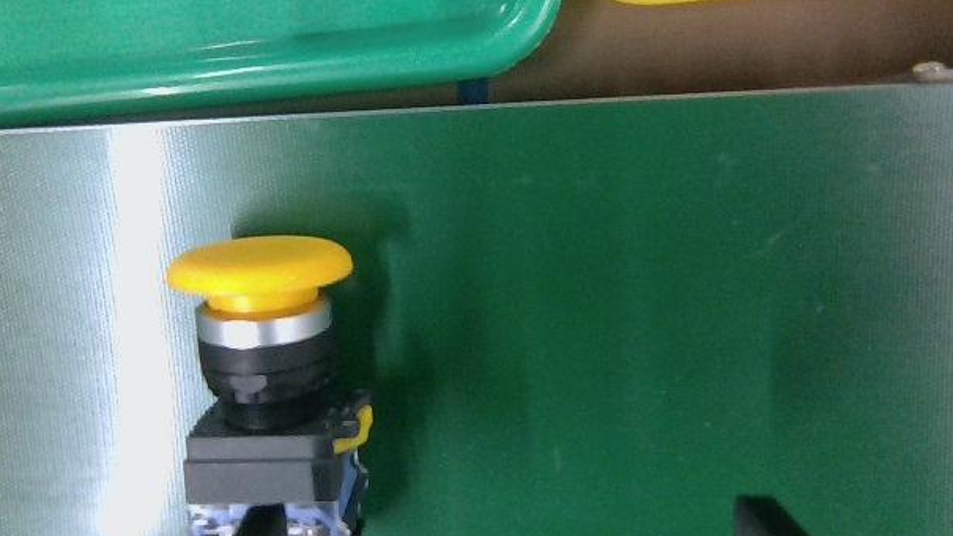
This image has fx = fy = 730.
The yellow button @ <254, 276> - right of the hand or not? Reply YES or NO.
NO
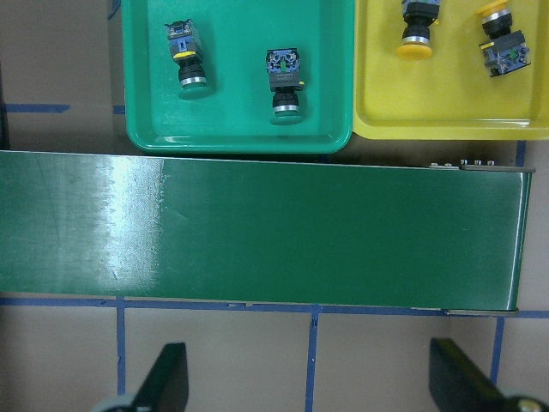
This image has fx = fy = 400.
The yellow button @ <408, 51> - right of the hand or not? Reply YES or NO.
YES
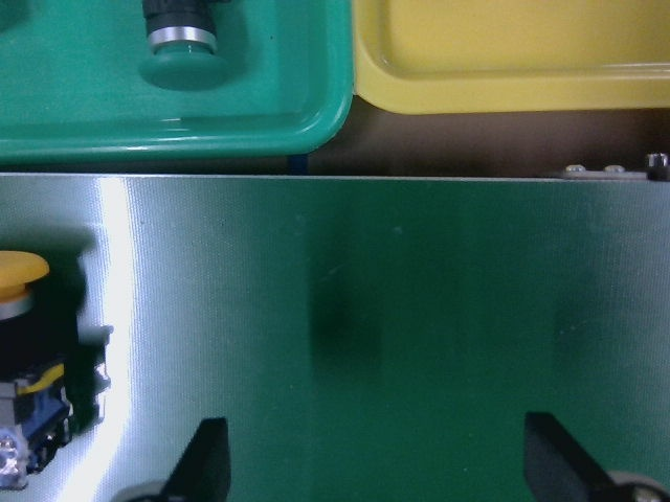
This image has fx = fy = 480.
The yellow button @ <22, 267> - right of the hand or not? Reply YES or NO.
NO
